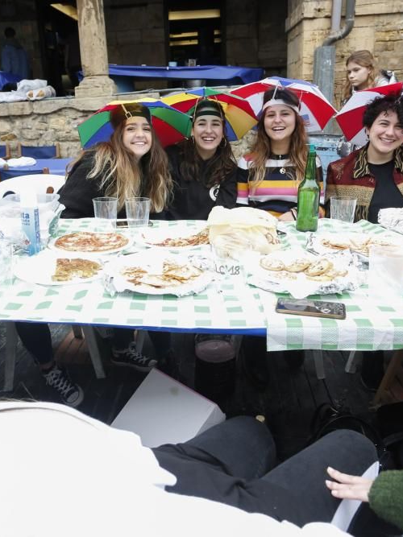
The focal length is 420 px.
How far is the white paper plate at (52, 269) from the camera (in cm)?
174.0
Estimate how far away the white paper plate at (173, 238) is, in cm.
218.8
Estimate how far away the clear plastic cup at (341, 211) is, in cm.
243.2
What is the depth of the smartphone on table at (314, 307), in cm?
137.7
